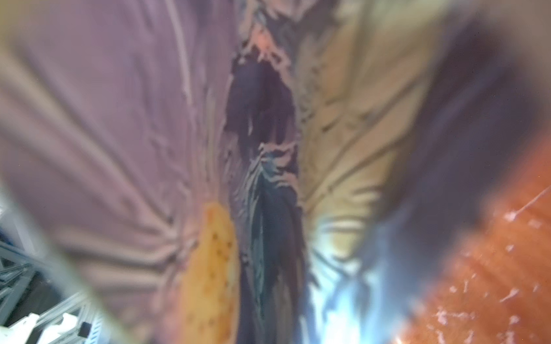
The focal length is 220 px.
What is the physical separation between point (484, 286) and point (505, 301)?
2.0 cm

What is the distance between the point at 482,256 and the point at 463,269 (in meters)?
0.03

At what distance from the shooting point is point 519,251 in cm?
28.4

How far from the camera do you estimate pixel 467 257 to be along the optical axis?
0.989 ft

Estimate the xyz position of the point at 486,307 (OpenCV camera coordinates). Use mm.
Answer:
(241, 146, 265)

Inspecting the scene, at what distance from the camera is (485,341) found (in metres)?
0.25

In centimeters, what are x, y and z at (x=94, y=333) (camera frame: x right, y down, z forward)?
(-45.2, 37.7, 51.9)

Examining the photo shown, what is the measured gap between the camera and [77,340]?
522 mm

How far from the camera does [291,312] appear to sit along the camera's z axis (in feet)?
0.24

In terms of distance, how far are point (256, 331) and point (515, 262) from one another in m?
0.36

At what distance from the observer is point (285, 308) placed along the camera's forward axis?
0.07 metres

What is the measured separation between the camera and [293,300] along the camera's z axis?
7.4cm

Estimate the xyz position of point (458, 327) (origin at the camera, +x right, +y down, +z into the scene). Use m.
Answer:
(0.209, 0.167, 0.264)

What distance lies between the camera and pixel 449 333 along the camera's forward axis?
0.865 feet

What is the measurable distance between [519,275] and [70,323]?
0.93 meters

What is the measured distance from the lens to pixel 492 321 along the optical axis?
256 millimetres
